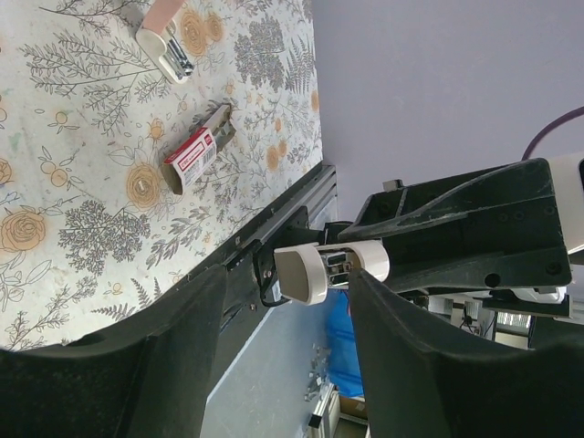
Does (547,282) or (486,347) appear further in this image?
(547,282)

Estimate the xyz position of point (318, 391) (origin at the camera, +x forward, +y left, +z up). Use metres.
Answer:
(0.851, -0.060, -0.403)

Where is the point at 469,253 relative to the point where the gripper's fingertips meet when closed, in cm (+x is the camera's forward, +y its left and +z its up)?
(6.6, -11.1, 0.1)

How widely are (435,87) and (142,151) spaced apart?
59.0 centimetres

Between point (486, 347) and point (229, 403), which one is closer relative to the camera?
point (486, 347)

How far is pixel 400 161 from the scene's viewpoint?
2.562 feet

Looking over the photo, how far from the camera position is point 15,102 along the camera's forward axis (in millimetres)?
220

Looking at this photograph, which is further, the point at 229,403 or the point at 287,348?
the point at 287,348

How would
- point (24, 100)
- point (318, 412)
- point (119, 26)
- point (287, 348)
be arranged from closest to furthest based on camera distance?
point (24, 100), point (119, 26), point (287, 348), point (318, 412)

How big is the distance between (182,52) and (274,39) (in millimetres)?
237

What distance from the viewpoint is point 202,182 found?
396mm

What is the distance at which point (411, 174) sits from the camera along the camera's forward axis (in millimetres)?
786

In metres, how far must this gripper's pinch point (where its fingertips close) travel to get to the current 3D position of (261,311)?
0.41

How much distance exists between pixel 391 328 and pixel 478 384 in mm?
34

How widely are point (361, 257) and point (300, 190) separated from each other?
53.4 centimetres

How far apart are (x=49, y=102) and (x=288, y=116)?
1.317ft

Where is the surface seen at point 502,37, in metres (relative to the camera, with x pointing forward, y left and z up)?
(0.615, -0.366, 0.326)

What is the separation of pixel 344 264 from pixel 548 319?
978 mm

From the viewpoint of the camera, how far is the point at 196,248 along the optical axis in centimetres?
39.5

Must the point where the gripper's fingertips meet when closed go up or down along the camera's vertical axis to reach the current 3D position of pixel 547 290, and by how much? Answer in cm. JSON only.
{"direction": "down", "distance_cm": 2.0}

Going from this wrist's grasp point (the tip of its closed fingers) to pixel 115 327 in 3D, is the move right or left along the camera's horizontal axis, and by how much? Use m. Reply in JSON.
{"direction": "left", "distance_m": 0.037}

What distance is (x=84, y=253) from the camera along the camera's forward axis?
27.0 centimetres

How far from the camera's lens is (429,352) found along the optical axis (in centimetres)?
6.1

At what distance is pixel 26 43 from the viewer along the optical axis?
0.22 m

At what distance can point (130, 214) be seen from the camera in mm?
308

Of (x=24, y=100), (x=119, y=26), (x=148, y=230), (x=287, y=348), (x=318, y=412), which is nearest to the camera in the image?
(x=24, y=100)

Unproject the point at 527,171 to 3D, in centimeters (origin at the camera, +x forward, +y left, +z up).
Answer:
(19.2, -12.8, 2.9)
